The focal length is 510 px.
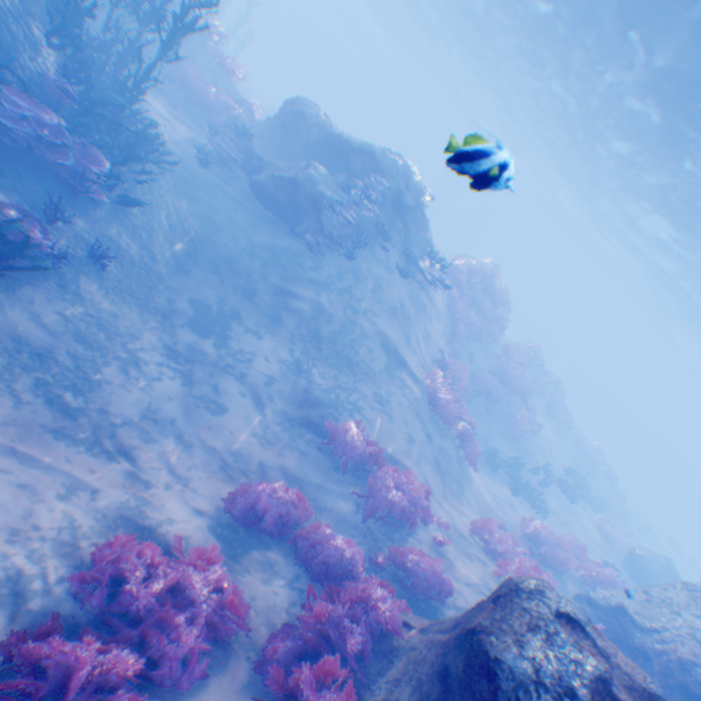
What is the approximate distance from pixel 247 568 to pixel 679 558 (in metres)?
45.2

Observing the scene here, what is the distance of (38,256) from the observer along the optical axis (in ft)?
29.0

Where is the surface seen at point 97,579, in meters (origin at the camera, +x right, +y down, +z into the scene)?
(-3.11, 2.82, 6.02)

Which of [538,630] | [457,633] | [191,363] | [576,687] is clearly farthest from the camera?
[191,363]

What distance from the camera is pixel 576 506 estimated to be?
84.1 ft

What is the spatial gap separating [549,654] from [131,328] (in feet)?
28.3

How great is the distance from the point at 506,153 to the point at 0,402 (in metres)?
7.40

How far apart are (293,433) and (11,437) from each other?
5370 millimetres

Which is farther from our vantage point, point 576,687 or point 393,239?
point 393,239

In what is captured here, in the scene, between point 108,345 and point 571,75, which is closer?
point 108,345

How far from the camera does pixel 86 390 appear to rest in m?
8.52

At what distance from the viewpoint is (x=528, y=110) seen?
115 ft

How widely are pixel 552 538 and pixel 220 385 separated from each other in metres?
11.9

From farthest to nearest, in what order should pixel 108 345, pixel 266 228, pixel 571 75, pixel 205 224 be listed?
pixel 571 75 > pixel 266 228 > pixel 205 224 > pixel 108 345

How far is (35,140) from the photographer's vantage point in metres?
9.68

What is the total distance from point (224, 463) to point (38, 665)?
183 inches

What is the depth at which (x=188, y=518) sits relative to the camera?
7.96 meters

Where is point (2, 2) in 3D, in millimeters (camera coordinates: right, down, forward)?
(-6269, -6220, 9442)

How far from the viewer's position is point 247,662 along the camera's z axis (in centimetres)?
636

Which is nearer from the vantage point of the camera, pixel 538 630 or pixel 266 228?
pixel 538 630

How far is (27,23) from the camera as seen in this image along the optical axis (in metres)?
10.0

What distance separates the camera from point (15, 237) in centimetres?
857

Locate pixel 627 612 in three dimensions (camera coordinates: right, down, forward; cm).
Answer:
(670, 639, 1208)
